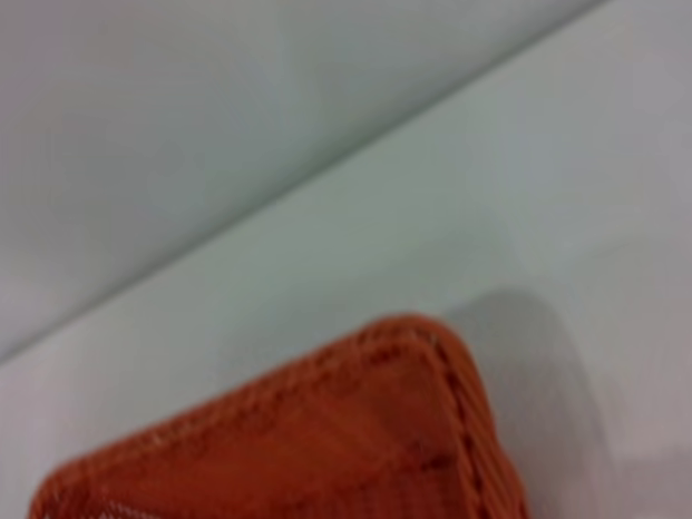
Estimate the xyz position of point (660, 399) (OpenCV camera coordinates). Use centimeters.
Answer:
(13.3, 5.9, 28.7)

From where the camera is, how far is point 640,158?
330 mm

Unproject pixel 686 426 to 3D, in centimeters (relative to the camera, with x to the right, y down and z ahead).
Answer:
(14.0, 6.9, 27.9)

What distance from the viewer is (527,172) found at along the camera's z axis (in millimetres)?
365

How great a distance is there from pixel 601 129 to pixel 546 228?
0.193ft

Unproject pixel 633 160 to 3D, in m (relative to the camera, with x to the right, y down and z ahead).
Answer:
(0.141, -0.048, 0.332)

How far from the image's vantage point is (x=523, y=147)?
373 mm

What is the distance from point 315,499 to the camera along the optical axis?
38.9 centimetres

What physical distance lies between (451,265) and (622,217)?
9.2 centimetres

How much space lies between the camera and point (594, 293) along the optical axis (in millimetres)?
319

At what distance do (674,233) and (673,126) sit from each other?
57 millimetres

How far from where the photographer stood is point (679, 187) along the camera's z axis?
1.031ft

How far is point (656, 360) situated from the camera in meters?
0.29

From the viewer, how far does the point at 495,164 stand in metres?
0.38

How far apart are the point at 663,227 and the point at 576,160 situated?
0.196 feet

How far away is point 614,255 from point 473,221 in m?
0.08

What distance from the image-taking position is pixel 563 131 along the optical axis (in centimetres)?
36.2
